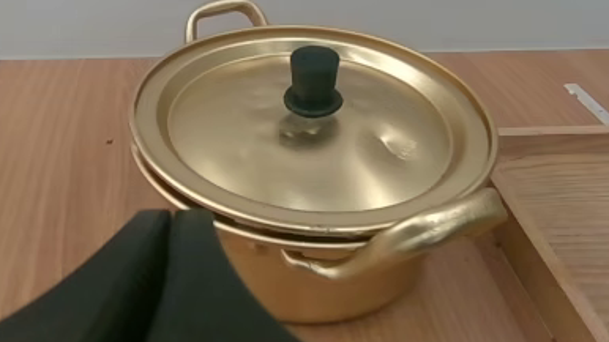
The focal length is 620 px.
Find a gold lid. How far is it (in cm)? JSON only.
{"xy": [406, 147], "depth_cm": 27.0}
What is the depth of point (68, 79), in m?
0.461
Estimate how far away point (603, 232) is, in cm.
31.5
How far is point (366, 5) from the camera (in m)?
0.486
